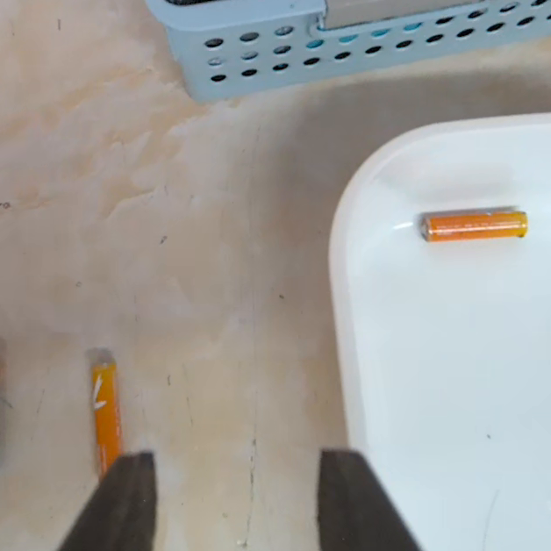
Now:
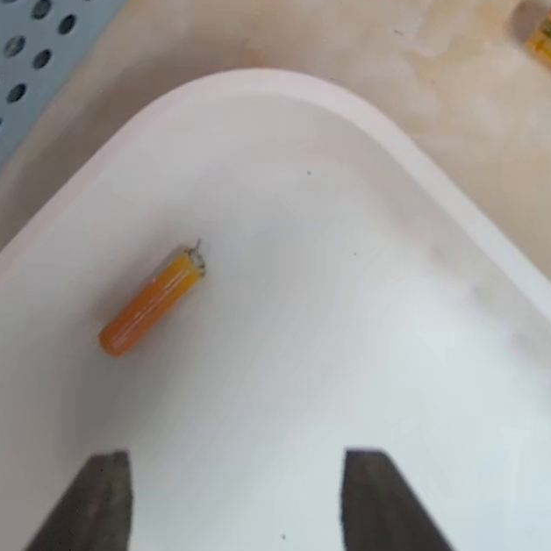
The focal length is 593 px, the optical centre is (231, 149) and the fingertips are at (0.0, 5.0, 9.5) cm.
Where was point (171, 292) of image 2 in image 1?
[498, 229]
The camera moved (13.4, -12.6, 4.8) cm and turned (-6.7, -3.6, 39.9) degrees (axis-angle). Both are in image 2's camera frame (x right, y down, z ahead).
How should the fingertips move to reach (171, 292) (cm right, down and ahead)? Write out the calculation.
Same point in image 1: (498, 229)
Lens distortion: small
Corrected for the turn = (498, 229) rotated by (6.7, 3.6, -39.9) degrees = (509, -44)
Shift in x = 509 - 171 = 338 px
Pixels from centre = 509 - 231 = 278 px
Depth = (focal length × move right - pixels from centre × move ahead) / shift = (593 × 13.4 - 278 × 4.8) / 338 = (7946.2 - 1334.4) / 338 = 6611.8 / 338 = 19.6 cm
Right of the camera ≈ -2.0 cm
Down from the camera ≈ 4.4 cm
Offset = (right, down, depth) - fingertips = (-2.0, 4.4, 19.6) - (0.0, 5.0, 9.5) = (-2.0, -0.6, 10.1) cm
Between the fingers? no
